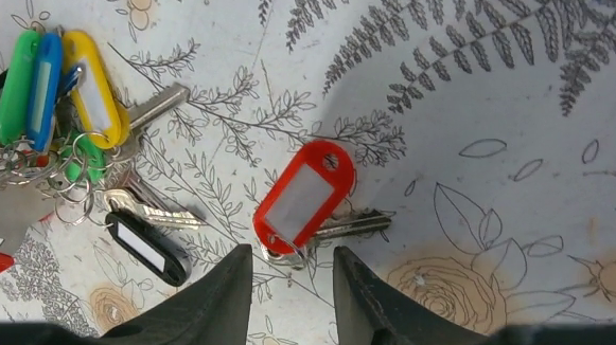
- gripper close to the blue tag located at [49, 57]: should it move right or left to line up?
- Left.
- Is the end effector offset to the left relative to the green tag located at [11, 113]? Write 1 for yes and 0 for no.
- 0
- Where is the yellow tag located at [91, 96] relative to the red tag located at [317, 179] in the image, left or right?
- Left.
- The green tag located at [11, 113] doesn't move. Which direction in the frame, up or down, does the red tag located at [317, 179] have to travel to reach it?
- Up.
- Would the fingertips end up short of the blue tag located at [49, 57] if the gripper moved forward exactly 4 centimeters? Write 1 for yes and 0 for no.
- 1
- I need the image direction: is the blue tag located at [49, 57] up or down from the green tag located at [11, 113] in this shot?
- Up.
